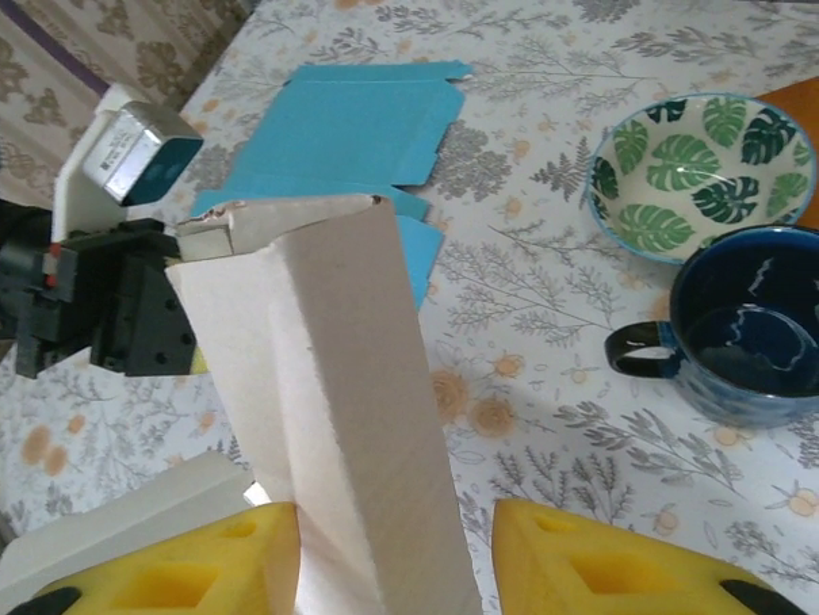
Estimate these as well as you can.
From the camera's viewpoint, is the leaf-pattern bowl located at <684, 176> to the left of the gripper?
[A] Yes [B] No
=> B
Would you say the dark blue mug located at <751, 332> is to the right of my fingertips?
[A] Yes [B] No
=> A
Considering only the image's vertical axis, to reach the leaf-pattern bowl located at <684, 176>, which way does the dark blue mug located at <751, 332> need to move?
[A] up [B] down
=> A
